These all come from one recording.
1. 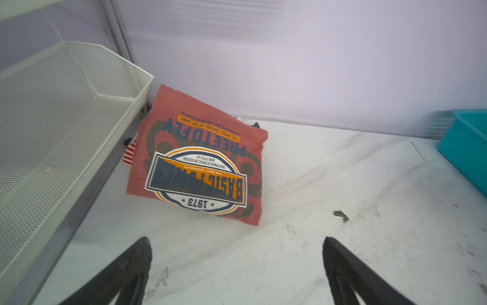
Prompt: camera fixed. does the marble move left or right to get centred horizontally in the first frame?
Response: left

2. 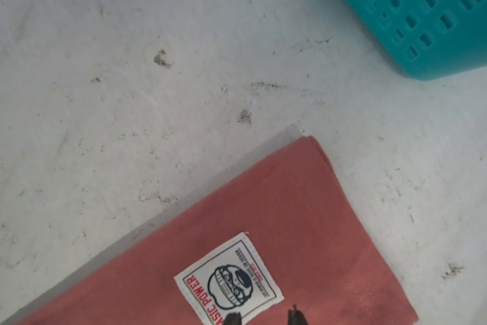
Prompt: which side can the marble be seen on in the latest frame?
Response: left

